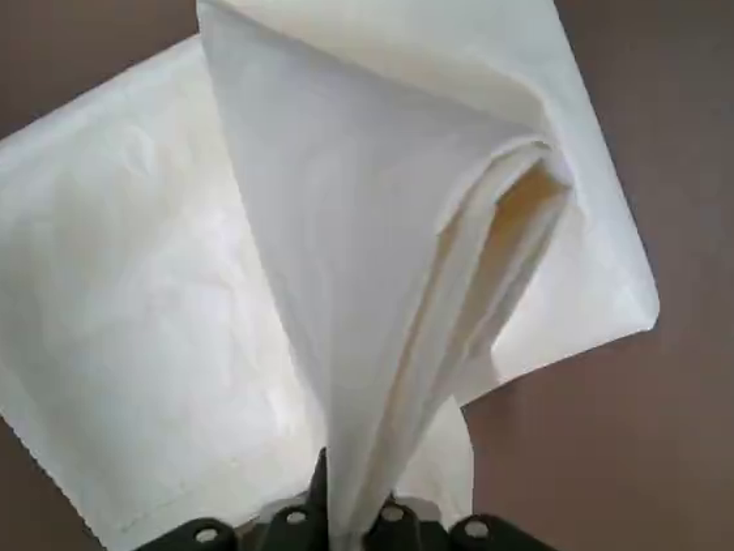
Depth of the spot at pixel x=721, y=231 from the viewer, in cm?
29.2 cm
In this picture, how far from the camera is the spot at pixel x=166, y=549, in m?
0.100 m
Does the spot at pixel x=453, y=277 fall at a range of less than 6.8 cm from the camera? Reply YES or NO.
NO
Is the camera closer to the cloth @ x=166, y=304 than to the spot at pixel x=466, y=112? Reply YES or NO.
NO
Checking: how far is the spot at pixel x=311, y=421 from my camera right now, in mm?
289 mm
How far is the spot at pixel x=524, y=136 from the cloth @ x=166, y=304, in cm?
20.0 cm
